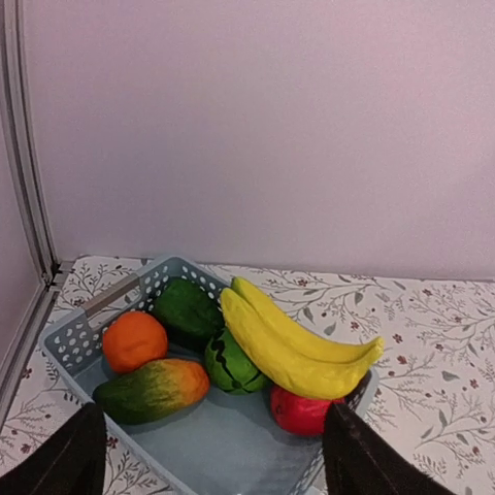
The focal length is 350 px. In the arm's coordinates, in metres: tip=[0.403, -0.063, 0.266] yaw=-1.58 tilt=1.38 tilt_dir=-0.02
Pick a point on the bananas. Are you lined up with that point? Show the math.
Bananas: at (294, 335)
Spot straight below the gripper: below the picture
Gap right in the picture ≈ 0.093 m
Gap up in the picture ≈ 0.170 m
Picture right, in the arm's axes = (cos(yaw), sin(yaw)) = (cos(-1.58), sin(-1.58)) = (-0.009, -1.000)
Picture up, in the arm's axes = (-sin(yaw), cos(yaw)) = (1.000, -0.009)
Move = gap right × picture right + gap up × picture up = 0.093 × (-0.009, -1.000) + 0.170 × (1.000, -0.009) = (0.169, -0.095) m
New position = tip + move = (0.403, -0.063) + (0.169, -0.095) = (0.572, -0.158) m
Length of the move = √(0.169² + (-0.095)²) = 0.194 m
Lined up (within 0.02 m)? 0.194 ≥ 0.02, so no
